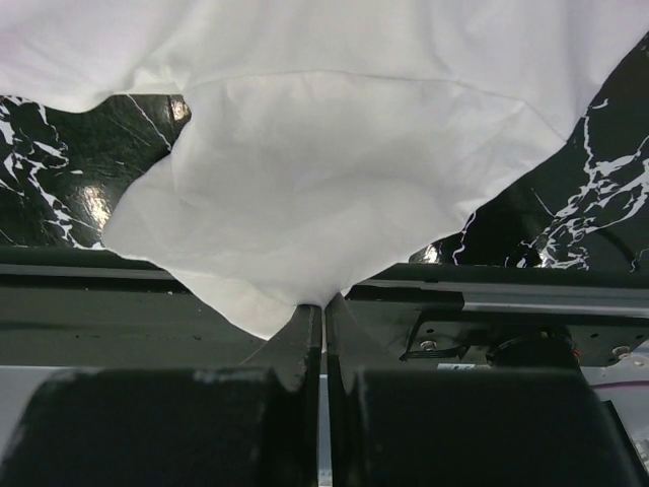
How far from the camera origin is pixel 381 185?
20.1 cm

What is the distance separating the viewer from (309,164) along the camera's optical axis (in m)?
0.199

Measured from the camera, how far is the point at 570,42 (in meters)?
0.164

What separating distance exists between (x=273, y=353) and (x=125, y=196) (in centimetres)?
16.7

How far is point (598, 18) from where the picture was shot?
0.162 meters

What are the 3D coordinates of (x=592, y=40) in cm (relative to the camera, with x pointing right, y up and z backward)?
(11.2, 8.8, -16.6)

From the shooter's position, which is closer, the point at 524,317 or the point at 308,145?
the point at 308,145

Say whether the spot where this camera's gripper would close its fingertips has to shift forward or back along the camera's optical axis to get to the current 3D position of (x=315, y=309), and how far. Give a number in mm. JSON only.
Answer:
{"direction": "back", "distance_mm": 30}

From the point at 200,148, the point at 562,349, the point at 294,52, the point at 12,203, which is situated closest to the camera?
the point at 294,52

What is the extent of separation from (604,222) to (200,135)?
24.8 centimetres

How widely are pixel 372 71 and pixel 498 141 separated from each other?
74 mm

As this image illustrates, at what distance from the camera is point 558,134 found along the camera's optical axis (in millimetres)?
187

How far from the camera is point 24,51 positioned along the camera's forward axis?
16.2cm

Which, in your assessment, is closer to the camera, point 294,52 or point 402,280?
point 294,52

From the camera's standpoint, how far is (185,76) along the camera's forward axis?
0.171 m

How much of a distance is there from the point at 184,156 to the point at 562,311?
0.304 meters

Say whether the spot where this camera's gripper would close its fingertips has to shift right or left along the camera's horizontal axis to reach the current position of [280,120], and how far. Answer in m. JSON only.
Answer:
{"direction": "left", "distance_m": 0.021}

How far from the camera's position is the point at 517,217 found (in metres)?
0.248

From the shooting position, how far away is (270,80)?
172 millimetres

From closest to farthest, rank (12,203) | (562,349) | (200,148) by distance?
1. (200,148)
2. (12,203)
3. (562,349)

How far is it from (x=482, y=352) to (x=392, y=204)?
0.683ft

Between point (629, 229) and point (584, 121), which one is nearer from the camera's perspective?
point (584, 121)

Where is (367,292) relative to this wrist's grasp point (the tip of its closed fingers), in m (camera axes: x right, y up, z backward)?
(0.032, -0.015, -0.160)

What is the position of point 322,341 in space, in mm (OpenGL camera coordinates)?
(-1, -23, -97)

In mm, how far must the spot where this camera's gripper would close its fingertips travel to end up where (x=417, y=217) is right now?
82

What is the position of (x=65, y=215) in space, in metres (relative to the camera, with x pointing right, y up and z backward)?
(-0.163, 0.020, -0.244)
